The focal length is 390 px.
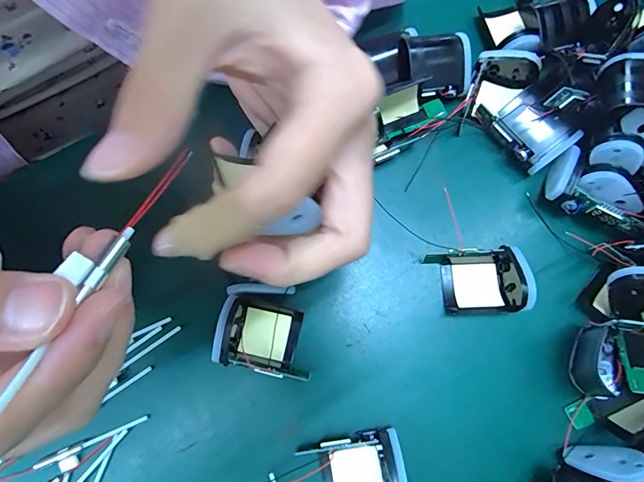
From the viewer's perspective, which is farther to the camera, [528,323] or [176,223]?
[528,323]

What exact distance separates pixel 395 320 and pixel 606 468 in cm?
11.7

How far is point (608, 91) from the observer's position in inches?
8.07

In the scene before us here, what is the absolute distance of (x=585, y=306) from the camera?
0.721ft

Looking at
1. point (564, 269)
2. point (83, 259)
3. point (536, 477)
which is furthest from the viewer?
point (564, 269)

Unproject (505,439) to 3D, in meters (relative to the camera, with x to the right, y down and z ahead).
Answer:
(0.099, 0.107, 0.209)

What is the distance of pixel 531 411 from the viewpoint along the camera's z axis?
0.699 feet

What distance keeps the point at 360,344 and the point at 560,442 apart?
0.381 ft

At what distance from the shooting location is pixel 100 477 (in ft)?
0.660

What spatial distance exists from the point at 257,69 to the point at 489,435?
0.213 m

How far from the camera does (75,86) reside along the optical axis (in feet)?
0.827

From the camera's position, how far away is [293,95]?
0.112m

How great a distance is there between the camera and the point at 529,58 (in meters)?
0.226

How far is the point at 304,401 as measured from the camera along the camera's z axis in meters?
0.211

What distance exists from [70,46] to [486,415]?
0.295 m

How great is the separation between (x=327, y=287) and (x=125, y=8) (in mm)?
172

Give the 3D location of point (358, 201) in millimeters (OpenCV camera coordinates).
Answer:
(13, -14, 133)

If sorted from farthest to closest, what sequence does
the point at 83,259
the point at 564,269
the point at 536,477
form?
the point at 564,269 > the point at 536,477 > the point at 83,259

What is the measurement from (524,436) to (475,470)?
0.107 ft

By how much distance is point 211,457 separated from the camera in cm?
20.6

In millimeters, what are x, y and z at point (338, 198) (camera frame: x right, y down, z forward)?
(6, -15, 133)

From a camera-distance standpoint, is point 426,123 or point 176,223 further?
point 426,123

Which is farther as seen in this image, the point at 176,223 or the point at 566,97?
the point at 566,97
